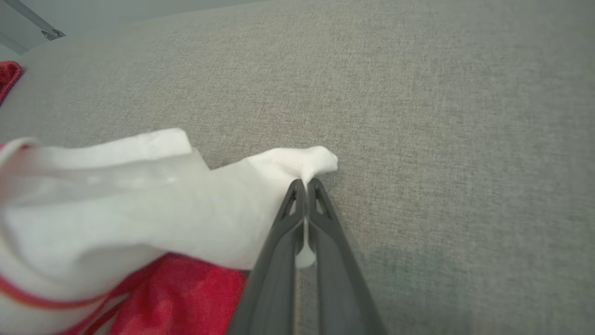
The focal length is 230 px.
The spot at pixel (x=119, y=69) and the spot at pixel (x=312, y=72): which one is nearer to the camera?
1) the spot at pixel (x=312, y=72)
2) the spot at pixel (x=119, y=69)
1
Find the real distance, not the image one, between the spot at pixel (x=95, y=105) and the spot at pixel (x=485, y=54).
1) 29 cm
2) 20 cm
1
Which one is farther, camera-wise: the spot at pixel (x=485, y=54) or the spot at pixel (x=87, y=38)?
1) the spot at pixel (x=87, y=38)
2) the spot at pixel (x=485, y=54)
1
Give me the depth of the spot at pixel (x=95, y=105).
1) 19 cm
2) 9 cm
1
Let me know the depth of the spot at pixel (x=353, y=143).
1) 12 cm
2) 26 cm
1
